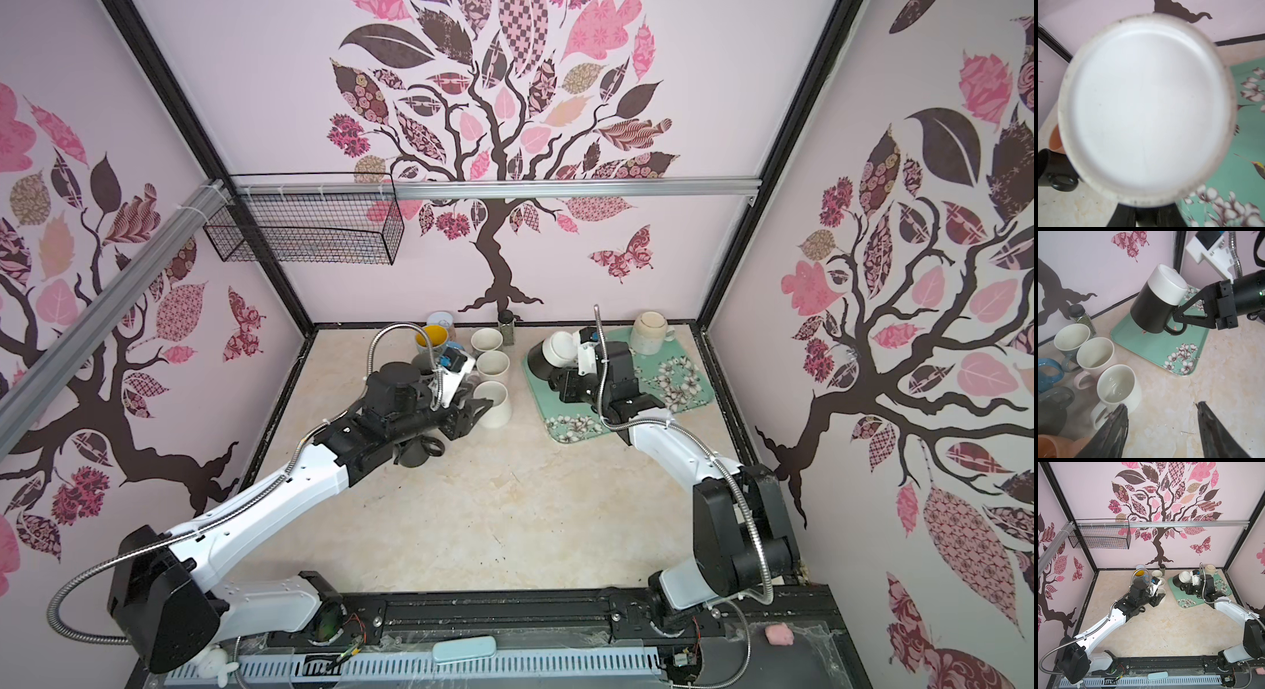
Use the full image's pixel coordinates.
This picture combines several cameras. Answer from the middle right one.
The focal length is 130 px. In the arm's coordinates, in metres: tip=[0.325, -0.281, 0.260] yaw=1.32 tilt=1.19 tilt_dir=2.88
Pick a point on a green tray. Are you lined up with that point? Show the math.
Green tray: pixel (1154, 348)
Going straight down, the gripper lands at: (1156, 443)
Offset right in the picture ~ -0.010 m
Offset up in the picture ~ 0.234 m
Picture right, in the arm's axes = (cos(yaw), sin(yaw)) = (cos(1.32), sin(1.32)) = (0.248, 0.969)
Picture up, in the arm's axes = (-sin(yaw), cos(yaw)) = (-0.969, 0.248)
Move = offset right * picture right + offset up * picture up = -0.010 * (0.248, 0.969) + 0.234 * (-0.969, 0.248) = (-0.229, 0.048) m
Goal = tip + move = (0.325, -0.281) + (-0.229, 0.048) = (0.096, -0.233) m
Length of the move = sqrt((-0.229)**2 + 0.048**2) = 0.234 m
Lined up (within 0.02 m)? 0.234 >= 0.02, so no
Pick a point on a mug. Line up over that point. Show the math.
Mug: pixel (1154, 309)
Going straight down, the gripper lands at: (1156, 443)
Offset right in the picture ~ -0.009 m
Offset up in the picture ~ 0.171 m
Picture right, in the arm's axes = (cos(yaw), sin(yaw)) = (cos(1.32), sin(1.32)) = (0.248, 0.969)
Picture up, in the arm's axes = (-sin(yaw), cos(yaw)) = (-0.969, 0.248)
Move = offset right * picture right + offset up * picture up = -0.009 * (0.248, 0.969) + 0.171 * (-0.969, 0.248) = (-0.168, 0.034) m
Goal = tip + move = (0.325, -0.281) + (-0.168, 0.034) = (0.157, -0.247) m
Length of the move = sqrt((-0.168)**2 + 0.034**2) = 0.171 m
Already lined up (within 0.02 m)? 0.171 >= 0.02, so no
